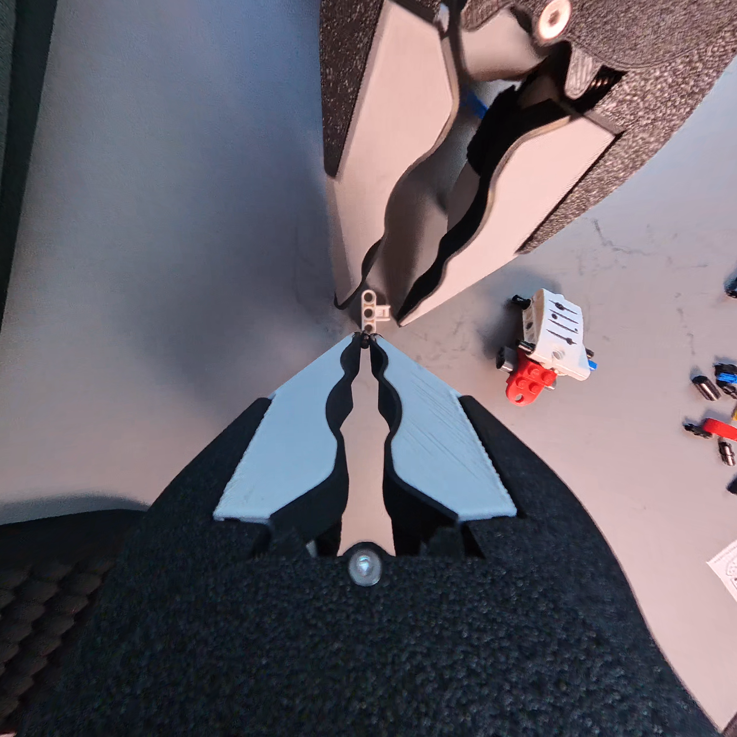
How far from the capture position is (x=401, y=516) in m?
0.074

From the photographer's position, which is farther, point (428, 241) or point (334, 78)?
point (428, 241)

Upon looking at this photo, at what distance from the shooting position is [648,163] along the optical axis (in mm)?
161

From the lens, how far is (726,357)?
0.620ft

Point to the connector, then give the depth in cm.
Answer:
(370, 309), 15.9 cm

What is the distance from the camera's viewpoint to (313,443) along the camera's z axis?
80 mm

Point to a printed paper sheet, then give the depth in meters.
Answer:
[724,566], 0.224 meters

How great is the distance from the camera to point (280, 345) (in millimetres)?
166

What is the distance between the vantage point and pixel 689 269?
175mm

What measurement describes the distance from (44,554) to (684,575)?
0.405 m

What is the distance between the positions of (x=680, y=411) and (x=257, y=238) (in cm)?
27.1

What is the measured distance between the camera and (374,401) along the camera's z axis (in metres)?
0.177

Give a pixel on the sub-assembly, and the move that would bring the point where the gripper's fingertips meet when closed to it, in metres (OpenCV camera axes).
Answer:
[546,346], offset (0.085, 0.004, -0.005)

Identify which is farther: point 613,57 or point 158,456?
point 158,456

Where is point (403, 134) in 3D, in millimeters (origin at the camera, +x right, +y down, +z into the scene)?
(10, -66, 87)

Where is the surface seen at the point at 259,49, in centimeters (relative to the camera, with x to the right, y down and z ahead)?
(-4.8, -14.1, 13.7)

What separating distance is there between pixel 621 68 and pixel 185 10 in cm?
17.0

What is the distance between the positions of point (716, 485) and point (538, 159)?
10.28 inches

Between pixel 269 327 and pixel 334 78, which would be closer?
pixel 334 78

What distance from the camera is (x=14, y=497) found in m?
0.170
